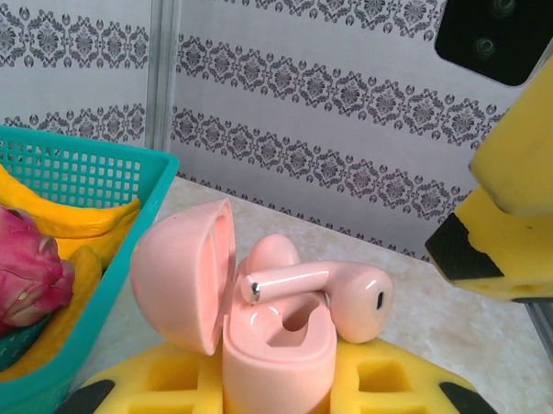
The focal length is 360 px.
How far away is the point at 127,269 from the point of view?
0.24 metres

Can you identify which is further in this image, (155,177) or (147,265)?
(155,177)

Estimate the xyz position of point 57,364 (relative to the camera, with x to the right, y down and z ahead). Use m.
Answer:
(-0.103, 0.074, 0.165)

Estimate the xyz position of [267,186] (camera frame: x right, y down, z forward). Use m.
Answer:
(-0.018, -0.040, 0.700)

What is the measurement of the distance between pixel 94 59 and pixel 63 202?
254 millimetres

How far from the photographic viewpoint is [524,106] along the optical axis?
0.07m

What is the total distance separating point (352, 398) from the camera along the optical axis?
5.8 centimetres

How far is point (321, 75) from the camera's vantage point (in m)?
0.60

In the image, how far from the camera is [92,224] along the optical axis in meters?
0.37

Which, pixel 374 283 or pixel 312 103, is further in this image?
pixel 312 103

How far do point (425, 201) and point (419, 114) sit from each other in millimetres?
144

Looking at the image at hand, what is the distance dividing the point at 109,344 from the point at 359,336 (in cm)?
29.5

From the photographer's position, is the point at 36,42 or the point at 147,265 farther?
the point at 36,42

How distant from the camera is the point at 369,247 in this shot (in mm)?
561

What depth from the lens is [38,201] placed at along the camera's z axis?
358 millimetres

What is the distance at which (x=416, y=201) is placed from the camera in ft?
2.00

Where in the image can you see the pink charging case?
(279, 364)

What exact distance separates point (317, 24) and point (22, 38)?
41.4 cm
